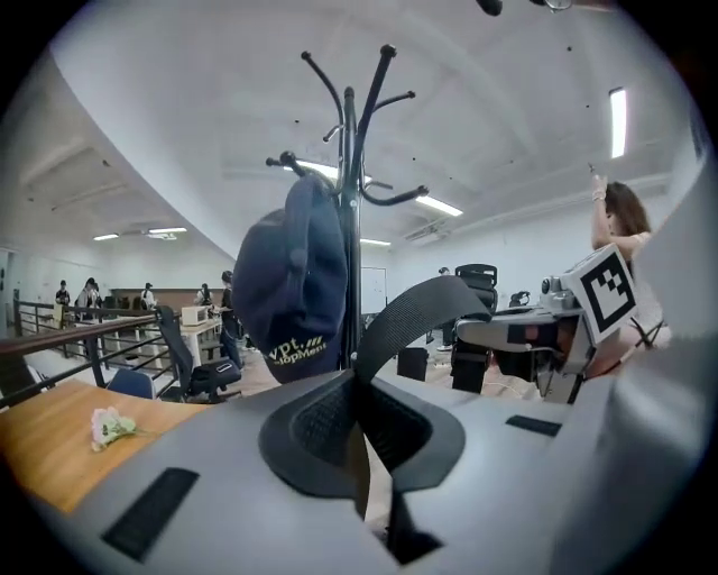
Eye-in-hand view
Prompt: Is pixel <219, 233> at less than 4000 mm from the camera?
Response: yes

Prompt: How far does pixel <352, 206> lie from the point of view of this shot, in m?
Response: 0.264 m

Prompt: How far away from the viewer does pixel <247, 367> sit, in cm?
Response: 240.6 cm

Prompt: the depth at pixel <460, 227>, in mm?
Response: 3836 mm

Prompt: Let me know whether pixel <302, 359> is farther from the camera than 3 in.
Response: yes

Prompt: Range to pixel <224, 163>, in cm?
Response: 211.7 cm

